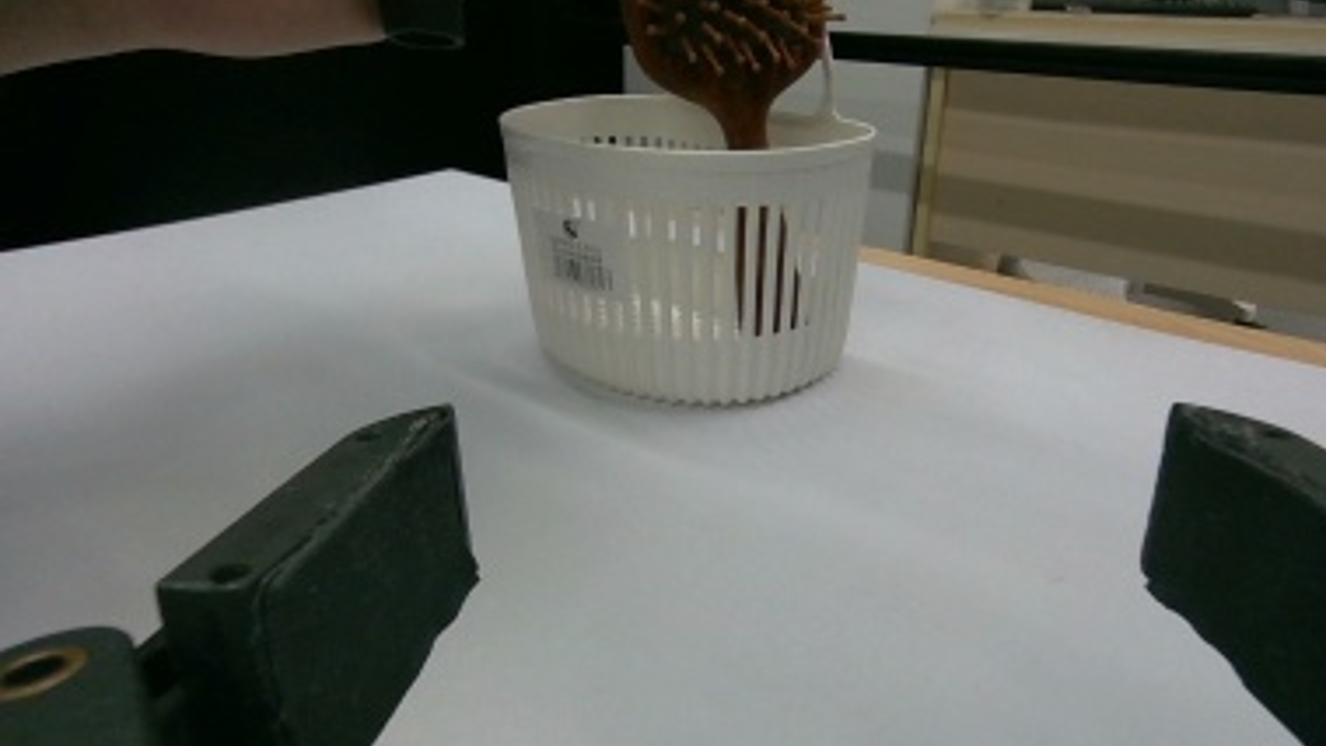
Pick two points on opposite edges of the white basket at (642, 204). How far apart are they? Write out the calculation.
Actual size ≈ 13.6 cm
Opposite edges: (521, 232), (855, 268)
Apparent size = √((855 - 521)² + (268 - 232)²) = 336 px
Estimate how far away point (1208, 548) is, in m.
0.087
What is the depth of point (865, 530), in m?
0.239
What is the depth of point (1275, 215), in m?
1.186
